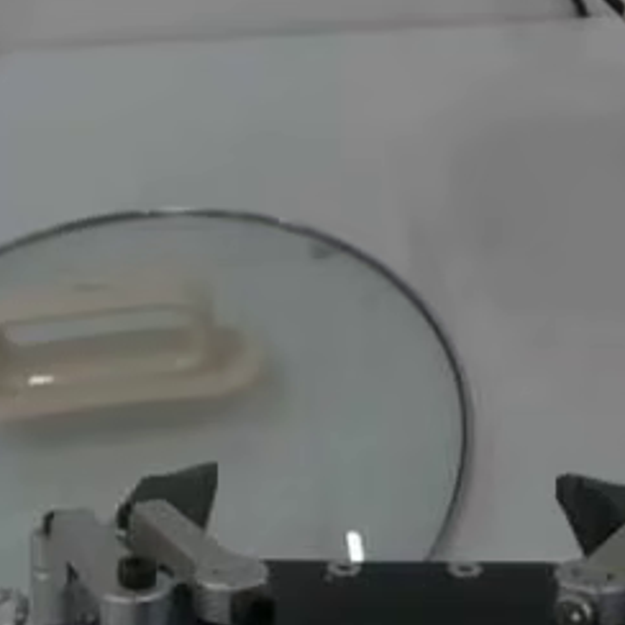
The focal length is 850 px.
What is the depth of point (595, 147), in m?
0.501
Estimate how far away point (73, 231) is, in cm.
44.5
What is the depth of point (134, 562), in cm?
15.3
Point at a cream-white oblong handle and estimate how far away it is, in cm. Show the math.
Pixel: (111, 341)
Endpoints: (102, 280), (116, 405)
Apparent span = sqrt((116 - 102)^2 + (405 - 280)^2) = 126 px
Physical span ≈ 4.7 cm
Distance = focal length * physical span / apparent span = 850 * 4.7 / 126 = 31.7 cm
